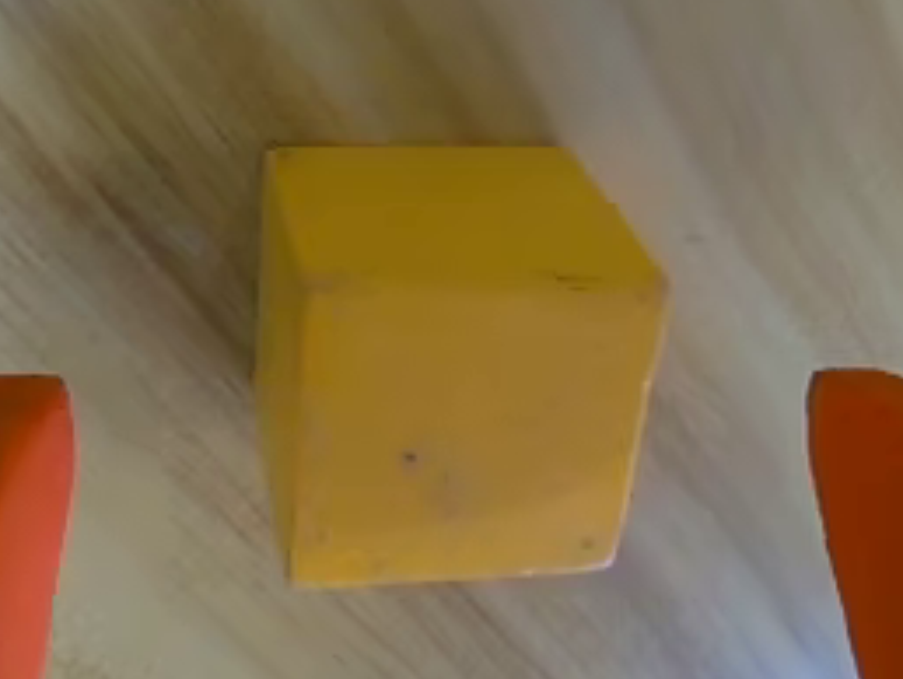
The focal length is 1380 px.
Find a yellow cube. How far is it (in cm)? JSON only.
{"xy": [463, 313], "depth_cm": 14.5}
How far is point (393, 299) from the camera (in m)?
0.142
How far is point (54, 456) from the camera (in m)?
0.131
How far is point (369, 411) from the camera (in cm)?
14.8
